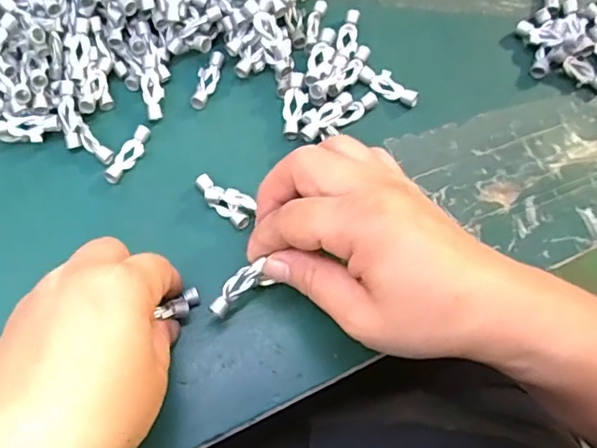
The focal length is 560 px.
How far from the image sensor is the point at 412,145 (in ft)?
1.116

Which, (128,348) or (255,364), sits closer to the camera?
(128,348)

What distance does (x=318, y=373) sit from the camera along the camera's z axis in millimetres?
282

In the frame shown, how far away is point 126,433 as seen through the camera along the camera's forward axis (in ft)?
0.640

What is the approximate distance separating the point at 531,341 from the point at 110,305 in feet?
0.533

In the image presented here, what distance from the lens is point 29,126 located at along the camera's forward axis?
304 mm

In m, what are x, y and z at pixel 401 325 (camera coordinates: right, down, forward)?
(0.040, 0.041, 0.229)

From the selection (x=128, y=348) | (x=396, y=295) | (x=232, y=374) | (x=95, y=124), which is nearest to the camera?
(x=128, y=348)

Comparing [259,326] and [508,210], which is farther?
[508,210]

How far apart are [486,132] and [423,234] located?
14.2 centimetres

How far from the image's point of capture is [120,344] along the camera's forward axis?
0.643 ft

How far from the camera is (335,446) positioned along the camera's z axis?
28.5 cm

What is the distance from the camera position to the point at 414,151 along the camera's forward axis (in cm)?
33.9

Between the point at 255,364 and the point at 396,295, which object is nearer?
the point at 396,295

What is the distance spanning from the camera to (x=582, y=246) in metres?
0.328

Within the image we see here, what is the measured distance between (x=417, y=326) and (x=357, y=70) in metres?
0.178

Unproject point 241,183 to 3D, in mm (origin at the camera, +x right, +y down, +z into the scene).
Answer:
(-34, -23, 314)

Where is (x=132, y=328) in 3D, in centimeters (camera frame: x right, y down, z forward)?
(-6.3, 4.0, 20.2)

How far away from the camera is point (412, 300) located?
226 millimetres

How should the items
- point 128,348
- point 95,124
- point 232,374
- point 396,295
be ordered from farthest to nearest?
point 95,124 → point 232,374 → point 396,295 → point 128,348

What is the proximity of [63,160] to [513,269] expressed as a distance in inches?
9.42

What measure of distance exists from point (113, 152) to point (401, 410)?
22.4 centimetres

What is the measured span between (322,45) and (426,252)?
17.0 centimetres
